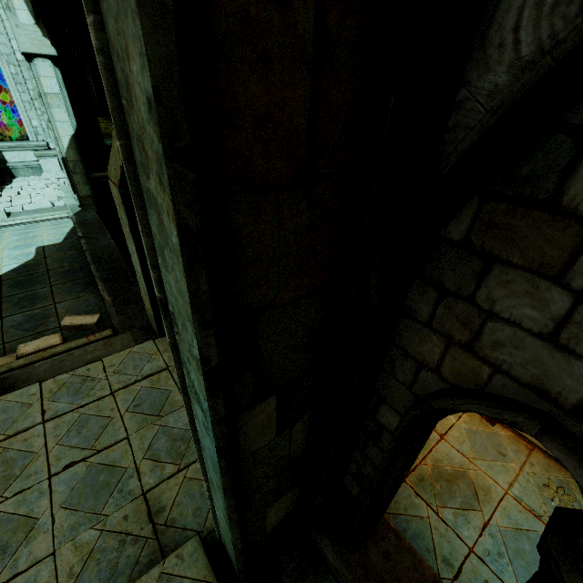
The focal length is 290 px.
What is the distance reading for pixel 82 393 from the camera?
15.4ft

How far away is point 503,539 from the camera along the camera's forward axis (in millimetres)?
3449

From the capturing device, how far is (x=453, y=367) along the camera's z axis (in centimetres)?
147

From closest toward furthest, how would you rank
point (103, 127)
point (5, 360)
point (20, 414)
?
1. point (20, 414)
2. point (5, 360)
3. point (103, 127)

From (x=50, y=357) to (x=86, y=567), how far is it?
371cm

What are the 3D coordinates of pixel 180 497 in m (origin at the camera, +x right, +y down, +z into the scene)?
(-1.36, 2.53, 3.58)

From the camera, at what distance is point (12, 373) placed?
505cm

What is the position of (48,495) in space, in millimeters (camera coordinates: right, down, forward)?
(-2946, 2470, 3537)

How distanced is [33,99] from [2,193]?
4838 mm

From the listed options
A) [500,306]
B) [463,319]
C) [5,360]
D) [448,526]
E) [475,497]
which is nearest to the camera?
[500,306]

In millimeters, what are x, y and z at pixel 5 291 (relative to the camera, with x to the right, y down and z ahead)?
(-6649, 11, 6766)

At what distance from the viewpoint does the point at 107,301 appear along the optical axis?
6.49 metres

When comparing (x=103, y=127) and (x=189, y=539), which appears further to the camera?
(x=103, y=127)

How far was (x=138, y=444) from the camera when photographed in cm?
407

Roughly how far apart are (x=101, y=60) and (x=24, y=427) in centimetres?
533

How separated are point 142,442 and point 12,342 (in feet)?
13.0

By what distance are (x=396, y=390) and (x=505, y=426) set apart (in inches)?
168

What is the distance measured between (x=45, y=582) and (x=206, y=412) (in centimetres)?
340

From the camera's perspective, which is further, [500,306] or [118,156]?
[118,156]

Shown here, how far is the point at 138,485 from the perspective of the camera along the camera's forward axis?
3.66 m

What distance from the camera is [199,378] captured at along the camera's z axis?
1.33 metres

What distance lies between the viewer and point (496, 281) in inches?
46.8

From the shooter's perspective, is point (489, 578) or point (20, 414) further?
point (20, 414)
